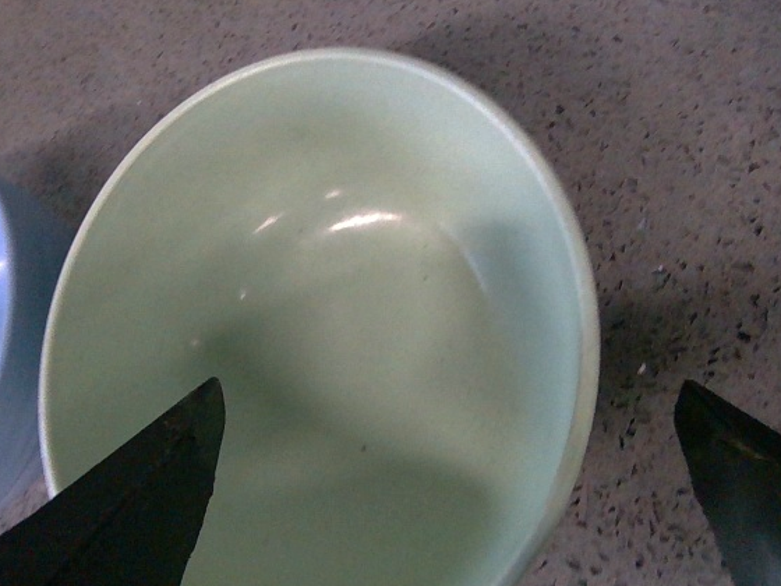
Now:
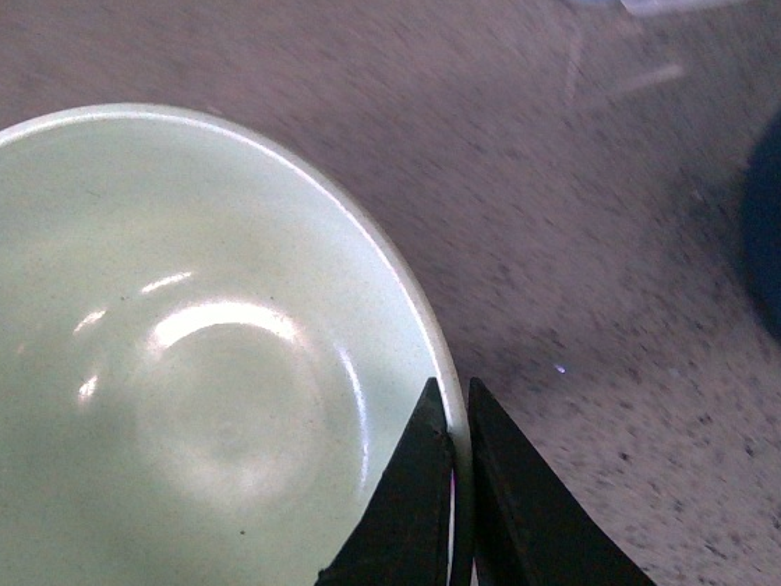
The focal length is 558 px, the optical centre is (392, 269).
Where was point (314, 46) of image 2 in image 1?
out of view
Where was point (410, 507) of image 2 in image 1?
on the gripper
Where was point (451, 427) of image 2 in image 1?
on the gripper
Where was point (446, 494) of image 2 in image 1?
on the gripper
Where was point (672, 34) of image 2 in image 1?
out of view
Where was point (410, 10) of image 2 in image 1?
out of view
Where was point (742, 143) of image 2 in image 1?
out of view
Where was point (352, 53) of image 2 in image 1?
out of view
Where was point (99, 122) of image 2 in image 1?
moved
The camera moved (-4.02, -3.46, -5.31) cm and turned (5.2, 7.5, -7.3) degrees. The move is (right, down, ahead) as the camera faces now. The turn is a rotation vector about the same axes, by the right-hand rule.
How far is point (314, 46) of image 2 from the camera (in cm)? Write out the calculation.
In image 1: out of view, so can't triangulate
Depth by eye ≈ 29.3 cm
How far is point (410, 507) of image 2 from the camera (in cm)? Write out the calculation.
In image 1: it moves with the camera, so can't triangulate
Depth by eye ≈ 6.9 cm
